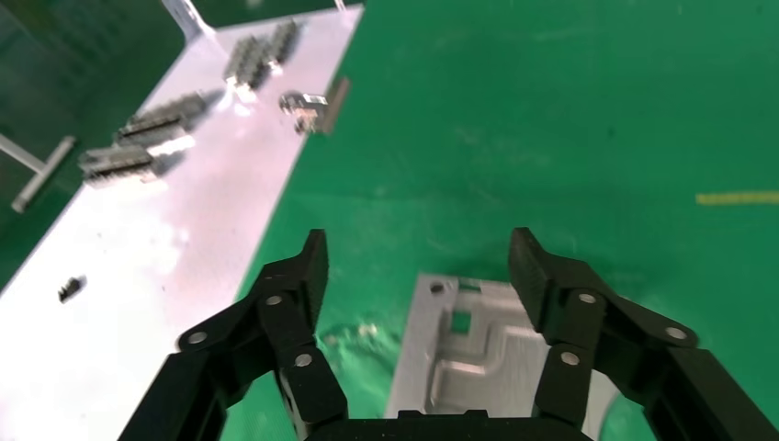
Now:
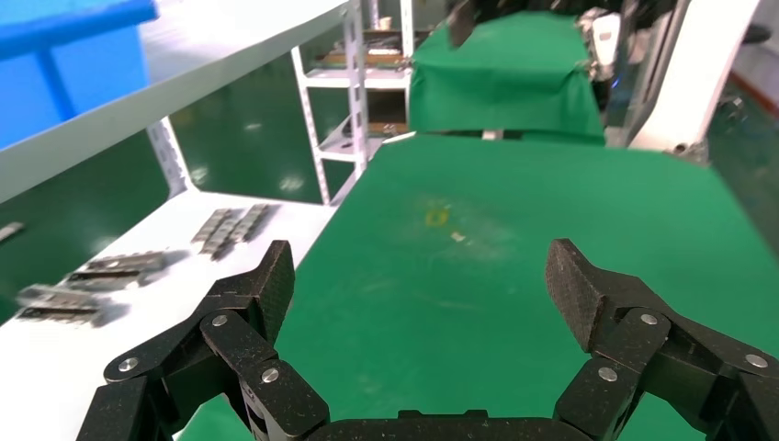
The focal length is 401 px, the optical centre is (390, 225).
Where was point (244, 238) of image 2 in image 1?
[278, 61]
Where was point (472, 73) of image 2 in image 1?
out of view
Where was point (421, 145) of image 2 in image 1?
out of view
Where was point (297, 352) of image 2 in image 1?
[372, 129]
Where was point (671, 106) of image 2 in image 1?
out of view
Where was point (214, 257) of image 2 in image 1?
[252, 88]
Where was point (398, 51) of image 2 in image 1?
out of view
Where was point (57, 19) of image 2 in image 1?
out of view
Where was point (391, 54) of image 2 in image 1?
out of view
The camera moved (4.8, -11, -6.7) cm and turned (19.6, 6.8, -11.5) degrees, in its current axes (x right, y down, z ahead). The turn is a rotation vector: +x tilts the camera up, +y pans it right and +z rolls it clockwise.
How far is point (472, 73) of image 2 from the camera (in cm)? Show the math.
Same point in image 1: out of view, so can't triangulate
Depth by eye: about 135.9 cm
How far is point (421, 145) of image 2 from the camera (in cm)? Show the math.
Same point in image 1: out of view, so can't triangulate
Depth by eye: about 82.7 cm
